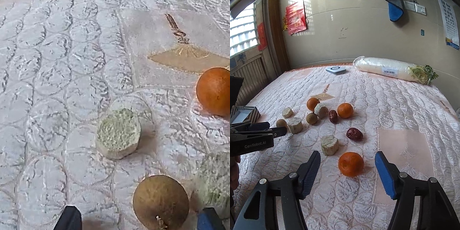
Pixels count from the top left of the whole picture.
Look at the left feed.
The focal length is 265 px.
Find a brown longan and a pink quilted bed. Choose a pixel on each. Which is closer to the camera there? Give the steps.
Brown longan: at (161, 203), depth ~ 11.5 cm
Pink quilted bed: at (13, 63), depth ~ 20.4 cm
Compare the depths: 11.5 < 20.4
Answer: brown longan
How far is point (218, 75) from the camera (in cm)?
15.8
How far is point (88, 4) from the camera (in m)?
0.27
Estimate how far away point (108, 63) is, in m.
0.20
